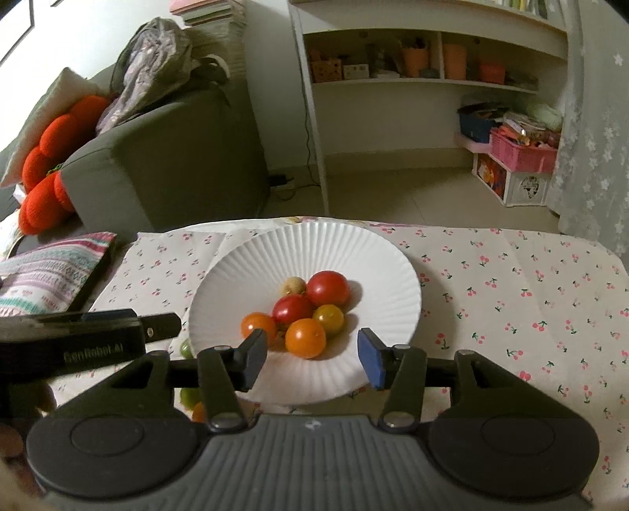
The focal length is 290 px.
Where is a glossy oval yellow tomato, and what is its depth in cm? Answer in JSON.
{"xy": [330, 316], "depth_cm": 23.9}
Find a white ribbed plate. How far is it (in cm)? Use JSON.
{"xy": [243, 284], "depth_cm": 30.0}
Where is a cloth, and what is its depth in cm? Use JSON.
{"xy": [540, 304], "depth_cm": 24.2}
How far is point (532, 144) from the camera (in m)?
0.74
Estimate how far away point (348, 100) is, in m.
1.06
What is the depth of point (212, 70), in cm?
61.0
